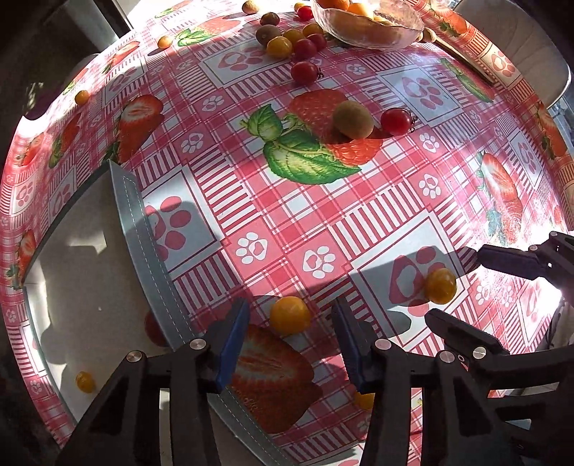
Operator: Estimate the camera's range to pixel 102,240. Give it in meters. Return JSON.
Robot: {"estimate_m": 0.135}
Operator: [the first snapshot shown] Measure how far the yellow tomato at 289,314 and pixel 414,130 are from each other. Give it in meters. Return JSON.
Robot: {"estimate_m": 0.166}
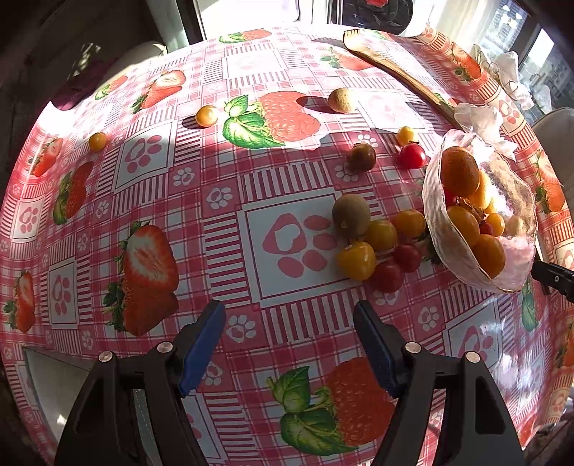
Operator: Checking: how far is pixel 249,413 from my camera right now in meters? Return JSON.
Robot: {"estimate_m": 0.117}
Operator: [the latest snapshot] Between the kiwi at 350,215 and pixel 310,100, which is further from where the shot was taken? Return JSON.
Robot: {"estimate": "pixel 310,100"}
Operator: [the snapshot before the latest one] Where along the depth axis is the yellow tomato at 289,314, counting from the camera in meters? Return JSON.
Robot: {"estimate_m": 0.115}
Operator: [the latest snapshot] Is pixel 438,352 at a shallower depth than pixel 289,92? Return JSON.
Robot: {"estimate": true}
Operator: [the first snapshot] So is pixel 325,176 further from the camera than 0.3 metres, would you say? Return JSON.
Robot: {"estimate": false}
